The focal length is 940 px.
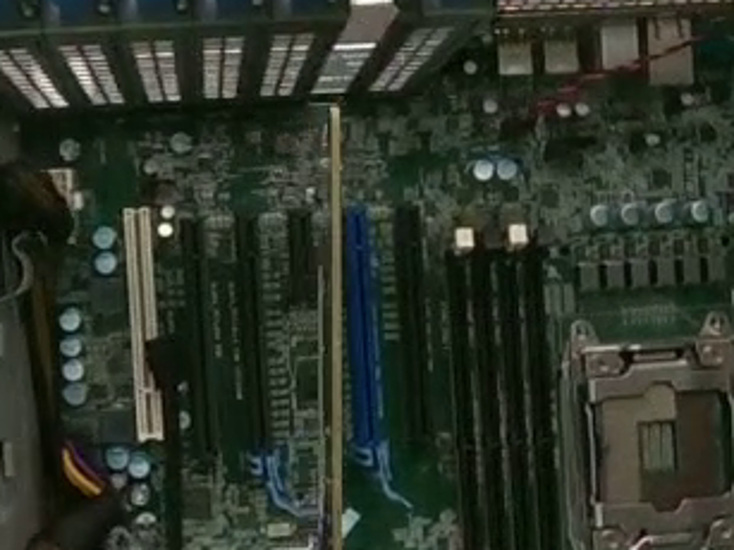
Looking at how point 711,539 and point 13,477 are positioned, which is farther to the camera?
point 711,539

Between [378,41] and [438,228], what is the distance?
0.10 meters

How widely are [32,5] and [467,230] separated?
17.8 centimetres

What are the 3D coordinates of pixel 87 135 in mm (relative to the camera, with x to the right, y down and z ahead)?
(-107, -53, 353)

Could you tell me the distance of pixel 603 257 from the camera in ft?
1.26

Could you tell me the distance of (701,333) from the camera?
389mm

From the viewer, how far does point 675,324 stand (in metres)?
0.39

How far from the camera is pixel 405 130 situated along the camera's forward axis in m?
0.37

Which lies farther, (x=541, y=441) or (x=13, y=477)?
(x=541, y=441)

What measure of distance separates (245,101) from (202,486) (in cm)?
14.8

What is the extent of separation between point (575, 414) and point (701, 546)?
0.242ft

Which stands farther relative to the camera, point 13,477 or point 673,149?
point 673,149

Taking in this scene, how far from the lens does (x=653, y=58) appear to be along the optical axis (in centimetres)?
33.5

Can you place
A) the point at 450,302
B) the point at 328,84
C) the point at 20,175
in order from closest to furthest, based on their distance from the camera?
the point at 20,175 < the point at 328,84 < the point at 450,302

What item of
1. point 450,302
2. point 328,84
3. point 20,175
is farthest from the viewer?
point 450,302

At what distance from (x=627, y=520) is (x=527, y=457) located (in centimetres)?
4.7

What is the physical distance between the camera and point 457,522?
0.37 meters

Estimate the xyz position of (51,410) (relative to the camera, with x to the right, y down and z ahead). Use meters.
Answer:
(-0.118, 0.051, 0.343)

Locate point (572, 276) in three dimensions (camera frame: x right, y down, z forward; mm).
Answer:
(81, 1, 381)

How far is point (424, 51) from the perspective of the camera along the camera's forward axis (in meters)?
0.30

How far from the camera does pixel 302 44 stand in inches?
11.04

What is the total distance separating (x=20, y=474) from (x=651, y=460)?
24.2 centimetres

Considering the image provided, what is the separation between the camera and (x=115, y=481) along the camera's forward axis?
34.2 centimetres
